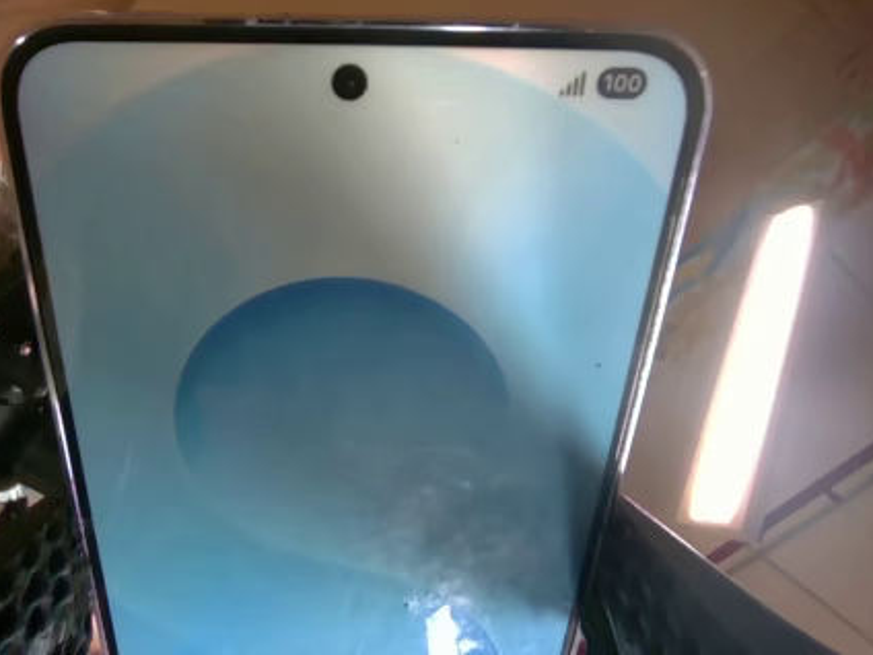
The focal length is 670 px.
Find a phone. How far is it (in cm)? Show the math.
Location: (353, 211)
Endpoints: (42, 337), (653, 337)
Apparent span = 653 - 42 = 611 px
True span ≈ 7.3 cm
Depth = focal length * true span / apparent span = 670 * 7.3 / 611 = 8.0 cm
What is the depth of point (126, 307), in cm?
7.9
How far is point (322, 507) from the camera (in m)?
0.089
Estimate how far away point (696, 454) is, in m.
2.142
